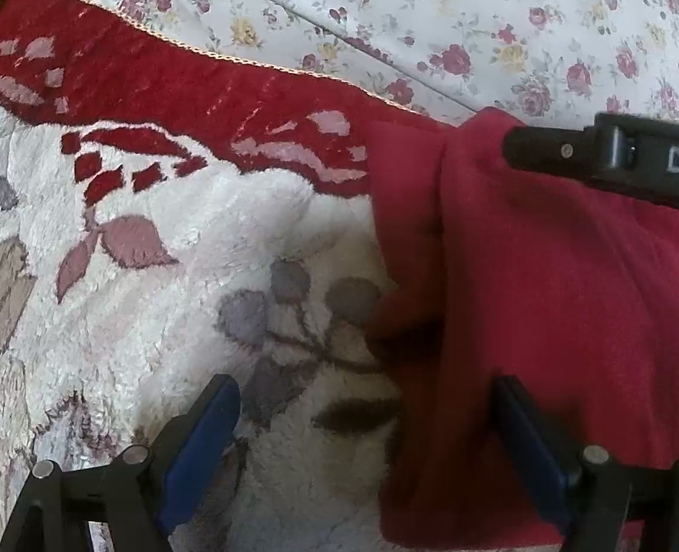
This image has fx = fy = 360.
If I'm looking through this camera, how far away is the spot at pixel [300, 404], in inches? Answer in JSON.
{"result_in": 5.0}
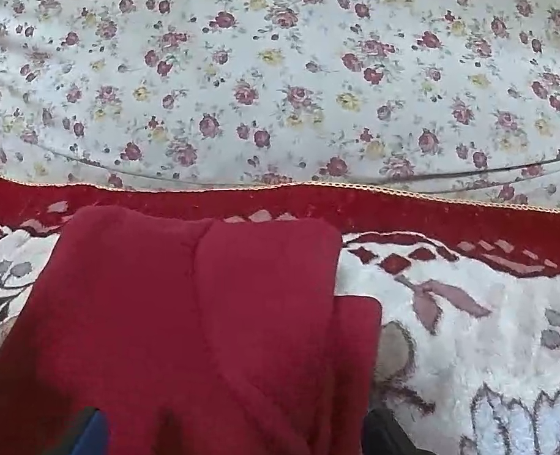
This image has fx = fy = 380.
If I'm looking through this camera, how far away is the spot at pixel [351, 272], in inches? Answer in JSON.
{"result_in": 12.2}
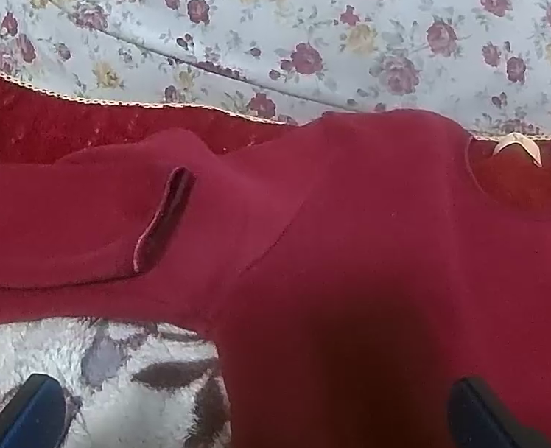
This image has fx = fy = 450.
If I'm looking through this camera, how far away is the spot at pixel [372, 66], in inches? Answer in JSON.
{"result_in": 13.3}
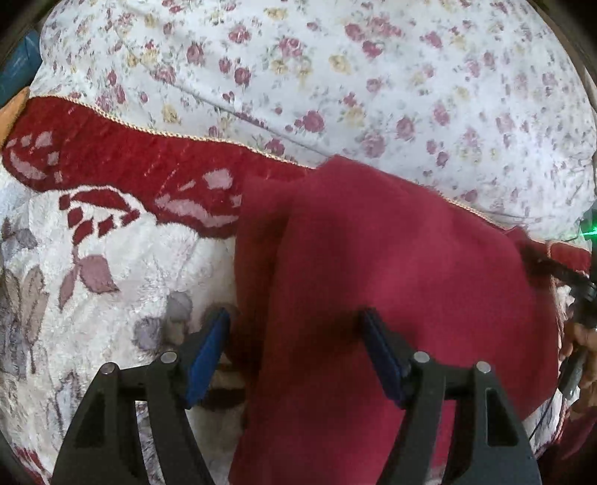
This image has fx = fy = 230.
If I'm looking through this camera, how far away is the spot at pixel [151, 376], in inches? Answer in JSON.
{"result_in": 2.3}
